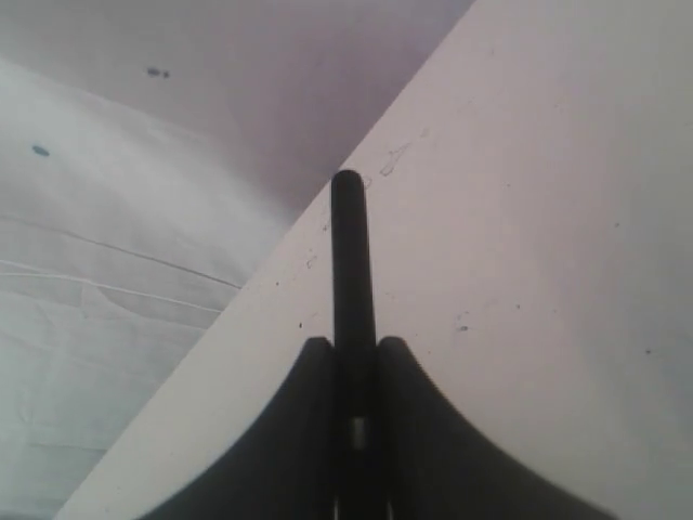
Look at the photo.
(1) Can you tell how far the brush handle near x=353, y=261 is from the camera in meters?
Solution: 0.122 m
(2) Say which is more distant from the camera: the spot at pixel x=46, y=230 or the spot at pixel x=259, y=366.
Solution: The spot at pixel x=46, y=230
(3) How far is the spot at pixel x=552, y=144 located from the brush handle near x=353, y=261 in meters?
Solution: 0.092 m
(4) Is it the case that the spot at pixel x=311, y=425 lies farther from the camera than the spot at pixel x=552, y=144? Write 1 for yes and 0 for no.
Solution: 0
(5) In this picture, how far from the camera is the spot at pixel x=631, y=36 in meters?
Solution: 0.162 m
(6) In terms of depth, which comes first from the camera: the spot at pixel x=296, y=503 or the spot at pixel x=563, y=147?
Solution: The spot at pixel x=296, y=503
